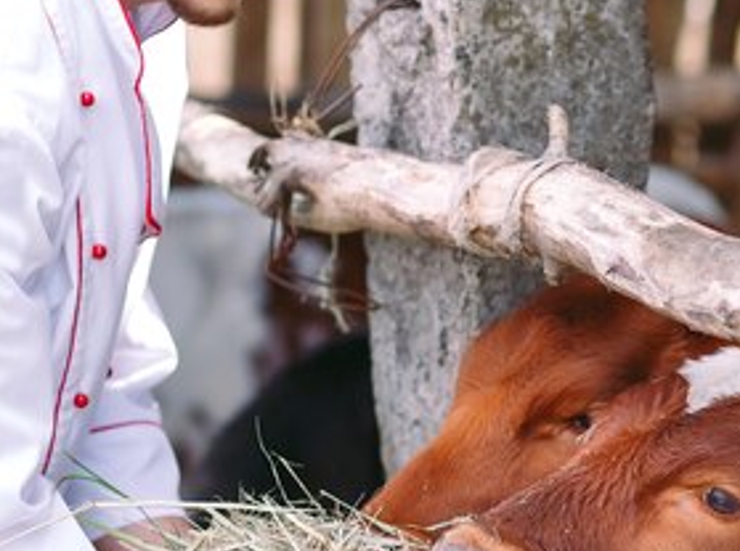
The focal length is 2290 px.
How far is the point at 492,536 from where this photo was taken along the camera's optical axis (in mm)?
2584

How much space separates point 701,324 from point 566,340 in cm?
61

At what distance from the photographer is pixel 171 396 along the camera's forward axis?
19.6ft

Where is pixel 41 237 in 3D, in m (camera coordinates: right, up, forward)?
(-0.35, 0.04, 2.47)

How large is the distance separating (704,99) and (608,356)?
4.69m

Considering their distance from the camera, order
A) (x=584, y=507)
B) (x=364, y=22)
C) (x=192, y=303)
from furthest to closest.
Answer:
(x=192, y=303), (x=364, y=22), (x=584, y=507)

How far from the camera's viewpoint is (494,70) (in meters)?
3.03

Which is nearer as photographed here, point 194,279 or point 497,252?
point 497,252

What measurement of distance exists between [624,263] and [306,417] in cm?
196

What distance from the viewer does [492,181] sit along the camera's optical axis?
2.77m

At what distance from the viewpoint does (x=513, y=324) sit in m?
3.03

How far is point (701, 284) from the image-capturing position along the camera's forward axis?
2362 millimetres

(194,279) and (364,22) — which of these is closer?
(364,22)

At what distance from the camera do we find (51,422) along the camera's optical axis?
2.53 meters

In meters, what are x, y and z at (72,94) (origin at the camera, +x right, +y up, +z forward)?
(-0.33, 0.20, 2.58)

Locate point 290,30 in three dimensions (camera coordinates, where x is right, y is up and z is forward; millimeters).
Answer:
(-379, 1167, 10916)

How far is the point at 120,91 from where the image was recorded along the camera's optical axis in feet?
8.78

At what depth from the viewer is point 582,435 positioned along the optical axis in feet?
9.58

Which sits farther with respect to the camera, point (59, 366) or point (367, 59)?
point (367, 59)

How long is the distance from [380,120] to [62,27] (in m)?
0.76

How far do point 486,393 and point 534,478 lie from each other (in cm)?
14

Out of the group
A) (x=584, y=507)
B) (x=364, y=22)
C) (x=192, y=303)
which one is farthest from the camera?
(x=192, y=303)

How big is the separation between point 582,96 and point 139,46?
686mm
